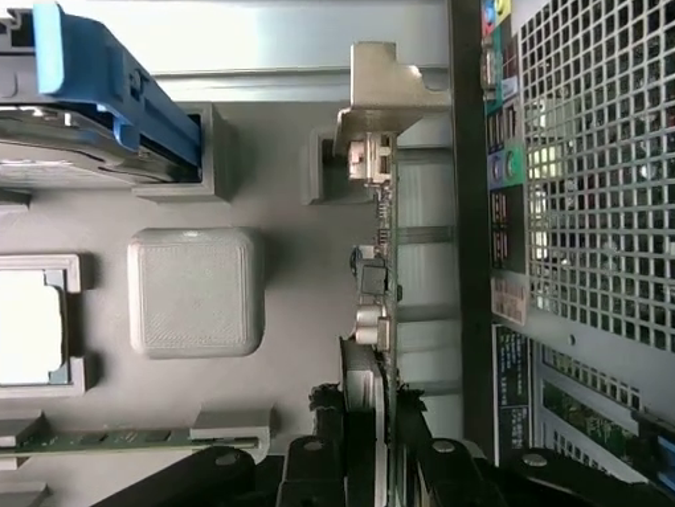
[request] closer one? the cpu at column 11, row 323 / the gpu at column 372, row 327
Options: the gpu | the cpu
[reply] the gpu
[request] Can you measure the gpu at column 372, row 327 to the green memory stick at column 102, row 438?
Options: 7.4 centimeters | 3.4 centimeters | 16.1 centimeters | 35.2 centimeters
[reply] 16.1 centimeters
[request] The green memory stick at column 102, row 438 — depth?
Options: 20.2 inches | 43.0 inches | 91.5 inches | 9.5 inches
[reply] 9.5 inches
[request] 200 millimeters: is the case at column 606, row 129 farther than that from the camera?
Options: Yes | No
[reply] No
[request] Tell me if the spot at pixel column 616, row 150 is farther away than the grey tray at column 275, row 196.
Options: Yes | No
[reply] No
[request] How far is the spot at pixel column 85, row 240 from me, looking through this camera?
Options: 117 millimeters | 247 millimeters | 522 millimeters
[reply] 247 millimeters
